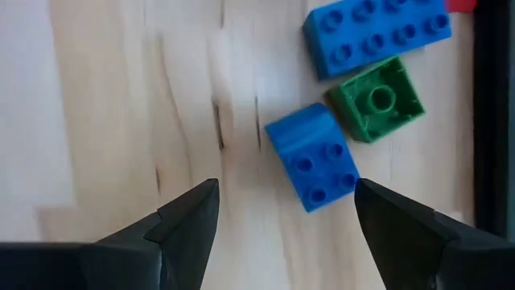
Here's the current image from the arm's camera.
<question>If fog creeps into the image from the bottom edge, which of the small blue plastic brick at (306, 136) or the blue block at (360, 31) is swallowed first?</question>
<answer>the small blue plastic brick</answer>
<question>Relative to the green block at (374, 101), does the gripper go toward or away from it when sliding slightly left in the camera's view?</question>
<answer>away from</answer>
